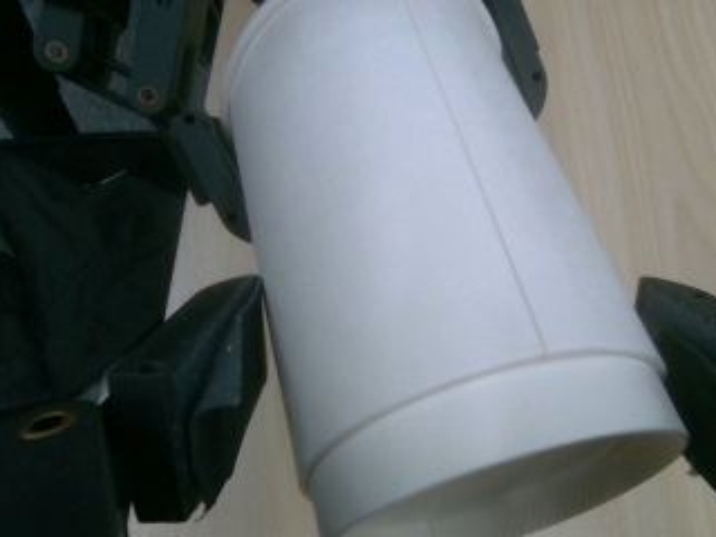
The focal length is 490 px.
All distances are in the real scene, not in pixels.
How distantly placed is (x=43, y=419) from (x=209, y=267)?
0.154m

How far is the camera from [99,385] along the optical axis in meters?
0.271

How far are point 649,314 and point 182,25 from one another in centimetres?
13.2

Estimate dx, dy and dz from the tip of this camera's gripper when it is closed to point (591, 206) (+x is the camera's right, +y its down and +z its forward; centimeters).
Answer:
(9.7, -3.7, 11.9)

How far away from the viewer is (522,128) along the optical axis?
84 mm

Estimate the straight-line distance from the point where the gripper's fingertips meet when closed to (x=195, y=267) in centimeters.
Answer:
13.6

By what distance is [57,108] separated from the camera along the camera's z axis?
1.475 ft

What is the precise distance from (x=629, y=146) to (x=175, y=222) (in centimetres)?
28.0

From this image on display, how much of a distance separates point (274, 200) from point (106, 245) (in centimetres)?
27.0

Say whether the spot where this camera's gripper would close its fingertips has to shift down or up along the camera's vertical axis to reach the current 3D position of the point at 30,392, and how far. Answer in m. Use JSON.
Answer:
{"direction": "down", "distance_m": 0.055}

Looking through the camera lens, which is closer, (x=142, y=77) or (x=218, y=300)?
(x=218, y=300)

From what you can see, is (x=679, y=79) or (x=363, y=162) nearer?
(x=363, y=162)

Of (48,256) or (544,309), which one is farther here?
(48,256)

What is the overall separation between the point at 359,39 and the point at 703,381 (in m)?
0.080

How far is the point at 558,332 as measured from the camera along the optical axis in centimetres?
6.1

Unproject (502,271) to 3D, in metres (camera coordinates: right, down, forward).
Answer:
(0.019, 0.000, 0.064)

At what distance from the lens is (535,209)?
71 mm

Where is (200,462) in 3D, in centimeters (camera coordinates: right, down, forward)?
(-2.1, 2.7, 6.9)

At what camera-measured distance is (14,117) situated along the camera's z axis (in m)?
0.438

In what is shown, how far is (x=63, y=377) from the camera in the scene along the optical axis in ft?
0.877

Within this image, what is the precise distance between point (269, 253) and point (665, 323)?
2.66 inches

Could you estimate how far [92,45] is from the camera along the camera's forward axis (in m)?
0.147

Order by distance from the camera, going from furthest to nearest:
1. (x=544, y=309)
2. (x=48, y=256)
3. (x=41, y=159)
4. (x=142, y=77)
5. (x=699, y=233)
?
(x=41, y=159) → (x=48, y=256) → (x=699, y=233) → (x=142, y=77) → (x=544, y=309)

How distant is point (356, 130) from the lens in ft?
0.257

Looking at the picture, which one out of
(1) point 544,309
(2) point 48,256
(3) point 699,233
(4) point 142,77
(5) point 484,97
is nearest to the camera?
(1) point 544,309

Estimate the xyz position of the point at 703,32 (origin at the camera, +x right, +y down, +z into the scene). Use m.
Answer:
(0.207, -0.142, 0.272)

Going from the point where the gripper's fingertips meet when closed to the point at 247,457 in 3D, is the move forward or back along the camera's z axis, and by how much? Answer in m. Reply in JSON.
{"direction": "forward", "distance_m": 0.079}
